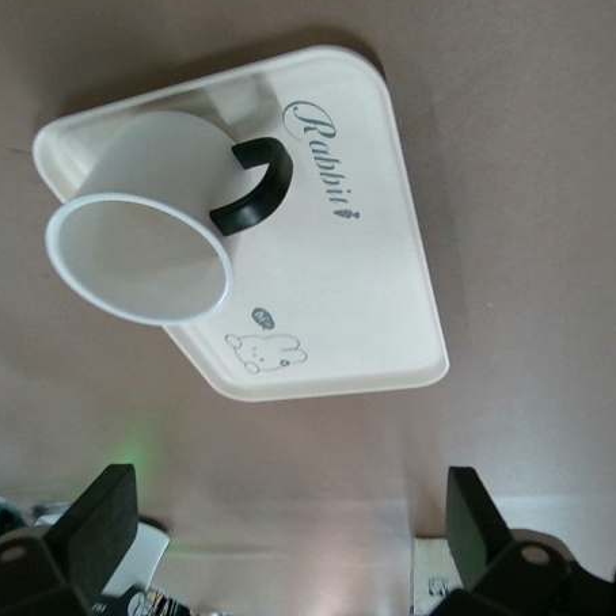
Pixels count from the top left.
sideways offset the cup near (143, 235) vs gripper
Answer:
It's 10.2 centimetres left.
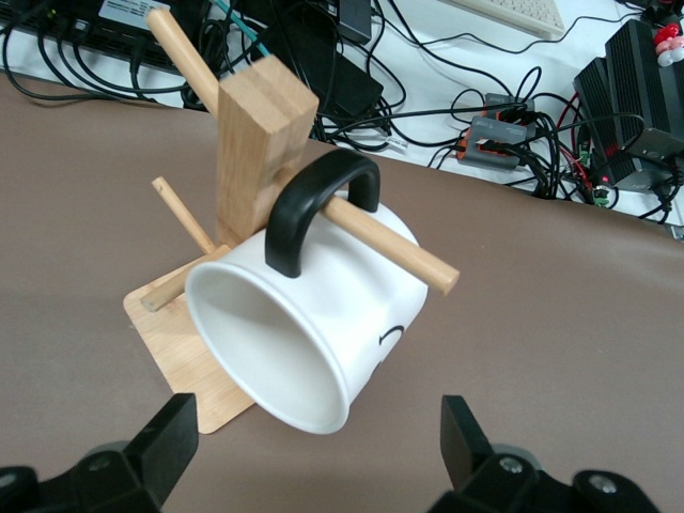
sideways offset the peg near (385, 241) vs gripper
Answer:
It's 2.4 centimetres right.
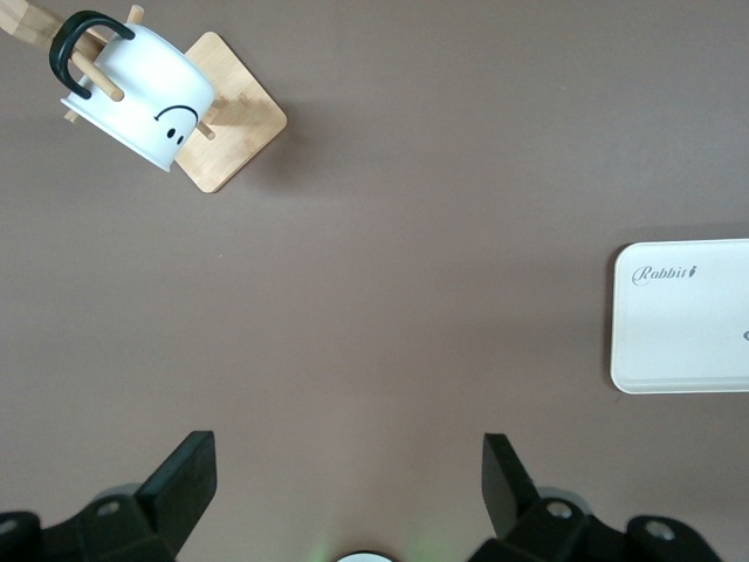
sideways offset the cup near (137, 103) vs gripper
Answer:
It's 18.3 centimetres left.
